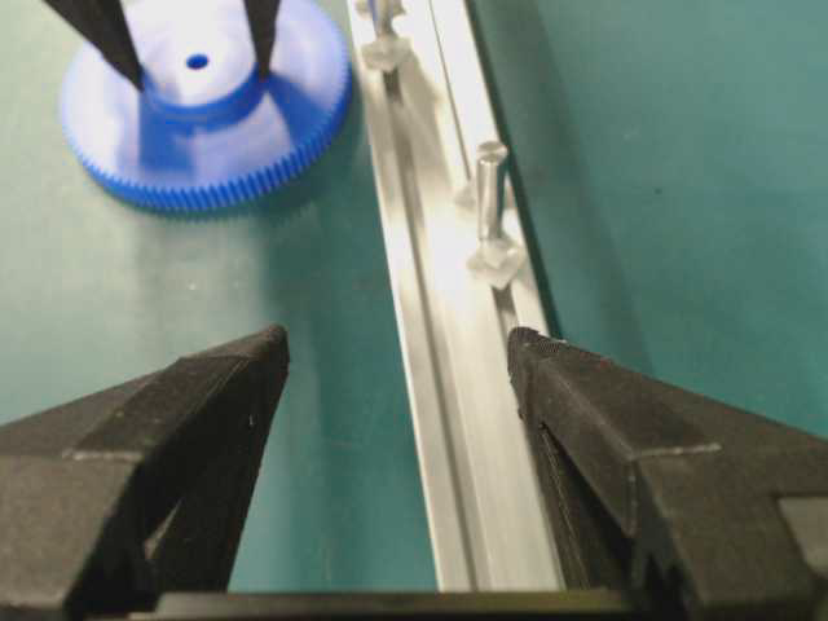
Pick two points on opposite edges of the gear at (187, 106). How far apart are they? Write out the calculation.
Physical span: about 15.3 cm
Opposite edges: (61, 106), (346, 106)
Apparent span = 346 - 61 = 285 px
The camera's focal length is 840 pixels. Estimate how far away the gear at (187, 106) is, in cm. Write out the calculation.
Depth = focal length * physical span / apparent span = 840 * 15.3 / 285 = 45.1 cm
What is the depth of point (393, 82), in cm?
41.8
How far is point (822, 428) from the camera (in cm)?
33.4
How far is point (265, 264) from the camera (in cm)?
39.2
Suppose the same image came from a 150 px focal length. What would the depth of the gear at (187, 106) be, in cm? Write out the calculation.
Depth = focal length * physical span / apparent span = 150 * 15.3 / 285 = 8.1 cm
